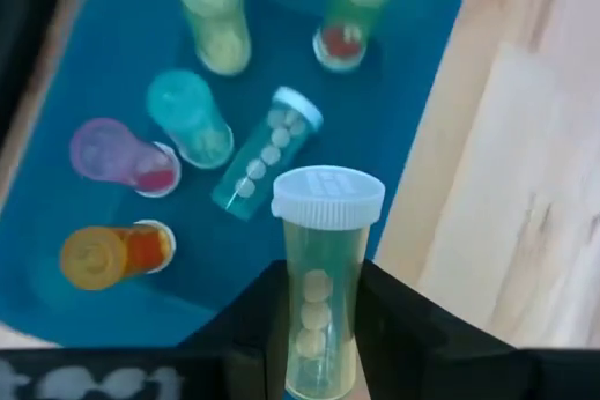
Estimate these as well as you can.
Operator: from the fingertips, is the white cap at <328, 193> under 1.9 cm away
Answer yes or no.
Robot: No
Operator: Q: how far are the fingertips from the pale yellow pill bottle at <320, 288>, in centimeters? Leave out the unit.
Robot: 1.8
